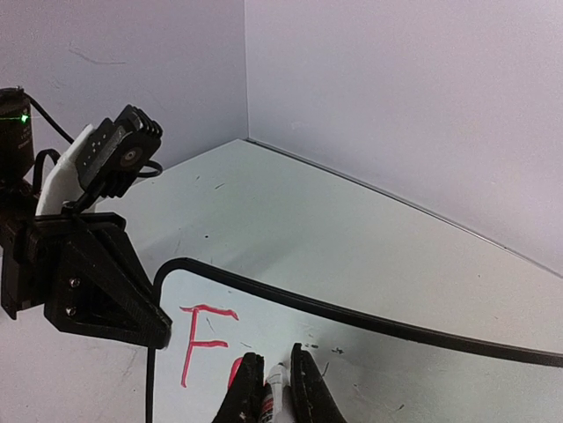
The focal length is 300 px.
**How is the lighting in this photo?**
Fairly even, soft and slightly dim

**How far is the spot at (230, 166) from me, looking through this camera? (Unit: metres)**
roughly 0.667 m

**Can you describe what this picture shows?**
A white surface with red lettering that includes an F, a black robotic device on the left, a long black cable-like strip crossing the view, and black gripper fingers at the bottom holding a white and red object.

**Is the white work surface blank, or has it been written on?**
It has been written on in red.

